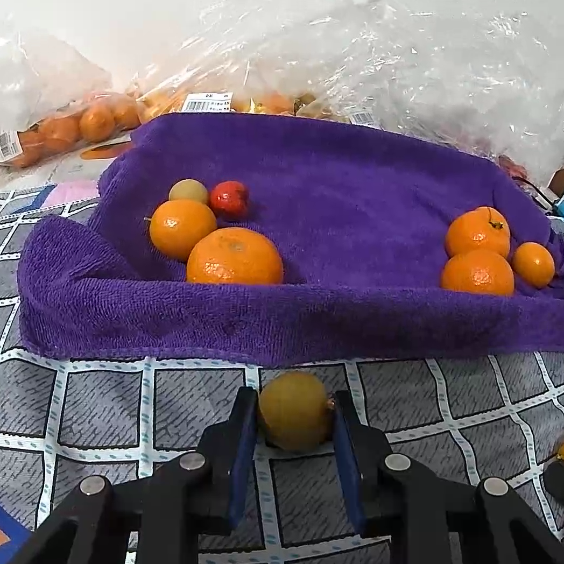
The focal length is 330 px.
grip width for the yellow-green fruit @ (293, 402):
2.3 cm
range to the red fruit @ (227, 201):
17.5 cm
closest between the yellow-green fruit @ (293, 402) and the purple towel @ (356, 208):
The yellow-green fruit
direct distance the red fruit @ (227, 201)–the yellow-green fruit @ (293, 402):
12.1 cm
